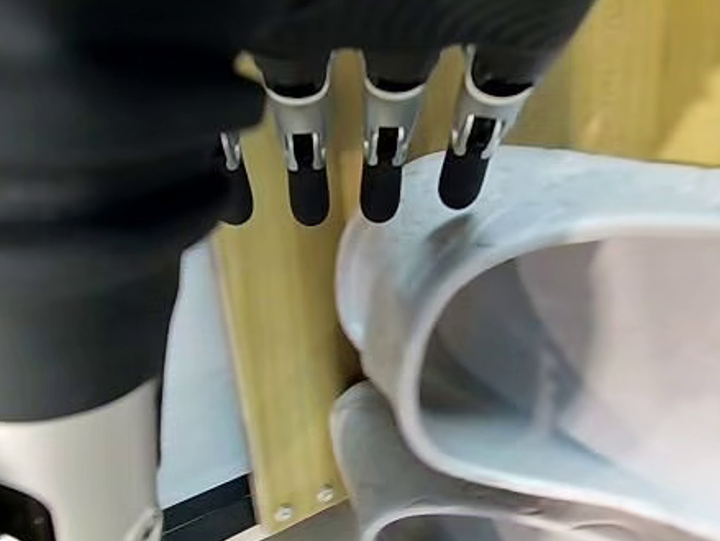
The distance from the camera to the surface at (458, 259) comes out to 0.150 metres.
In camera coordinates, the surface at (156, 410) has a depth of 0.066 metres.
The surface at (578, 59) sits 0.212 metres from the camera.
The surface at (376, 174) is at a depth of 0.154 metres.
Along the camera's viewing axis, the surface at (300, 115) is 0.132 metres out.
